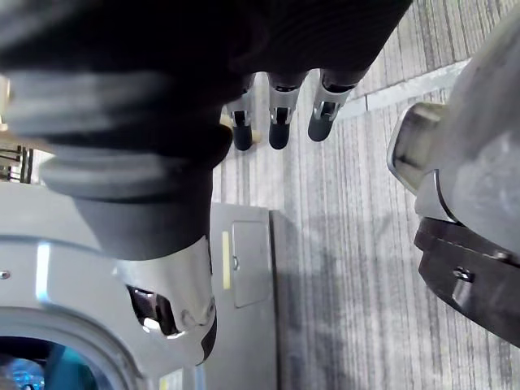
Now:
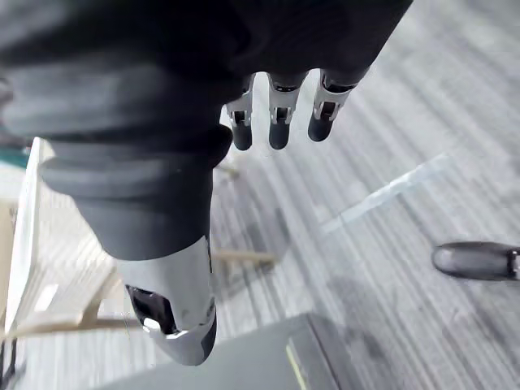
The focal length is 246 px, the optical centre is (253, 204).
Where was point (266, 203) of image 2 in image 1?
hidden
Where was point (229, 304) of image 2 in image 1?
hidden
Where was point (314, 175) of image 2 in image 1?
hidden
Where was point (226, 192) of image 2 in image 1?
hidden
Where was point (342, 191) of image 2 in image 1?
hidden
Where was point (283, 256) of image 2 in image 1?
hidden
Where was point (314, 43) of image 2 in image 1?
on the gripper
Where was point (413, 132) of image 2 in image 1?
out of view
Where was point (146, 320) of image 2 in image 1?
on the gripper
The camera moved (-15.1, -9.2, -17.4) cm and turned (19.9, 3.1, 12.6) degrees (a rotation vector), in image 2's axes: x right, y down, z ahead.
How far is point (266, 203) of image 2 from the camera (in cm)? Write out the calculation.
Match in image 1: hidden, so can't triangulate
Depth by eye ≈ 89.0 cm
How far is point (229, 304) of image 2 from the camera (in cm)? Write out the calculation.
Match in image 1: hidden, so can't triangulate
Depth by eye ≈ 90.4 cm
